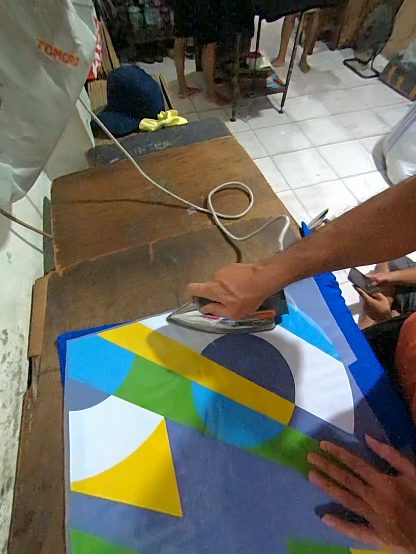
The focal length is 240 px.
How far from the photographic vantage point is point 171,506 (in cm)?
35.5

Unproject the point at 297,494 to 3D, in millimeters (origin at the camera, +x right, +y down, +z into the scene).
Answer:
(132, 320, 355)

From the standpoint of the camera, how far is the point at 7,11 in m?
0.247

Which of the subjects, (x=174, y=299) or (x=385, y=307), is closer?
(x=174, y=299)

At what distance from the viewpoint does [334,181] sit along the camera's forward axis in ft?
6.115

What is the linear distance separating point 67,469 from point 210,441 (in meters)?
0.222

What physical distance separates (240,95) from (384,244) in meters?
2.388

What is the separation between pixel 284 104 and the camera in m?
2.292

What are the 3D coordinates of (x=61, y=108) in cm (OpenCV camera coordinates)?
(-20.5, -23.6, 33.9)

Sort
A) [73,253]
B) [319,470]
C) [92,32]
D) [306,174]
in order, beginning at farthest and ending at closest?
[306,174] → [73,253] → [319,470] → [92,32]

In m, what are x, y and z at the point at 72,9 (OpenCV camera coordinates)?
(-0.160, -0.316, 0.285)

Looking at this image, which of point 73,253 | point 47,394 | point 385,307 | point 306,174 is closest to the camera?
point 47,394

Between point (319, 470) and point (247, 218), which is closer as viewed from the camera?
point (319, 470)

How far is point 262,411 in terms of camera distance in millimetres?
409

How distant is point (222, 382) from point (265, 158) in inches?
79.14

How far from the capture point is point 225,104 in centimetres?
226.4

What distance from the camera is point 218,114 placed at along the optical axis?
242.3 centimetres

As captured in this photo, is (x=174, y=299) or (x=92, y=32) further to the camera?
(x=174, y=299)

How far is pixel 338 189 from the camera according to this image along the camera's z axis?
6.057 ft

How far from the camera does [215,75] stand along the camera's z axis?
2.176 m

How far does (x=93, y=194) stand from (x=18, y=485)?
2.013ft

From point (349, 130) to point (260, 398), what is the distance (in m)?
2.631

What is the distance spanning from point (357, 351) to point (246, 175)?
1.663 feet
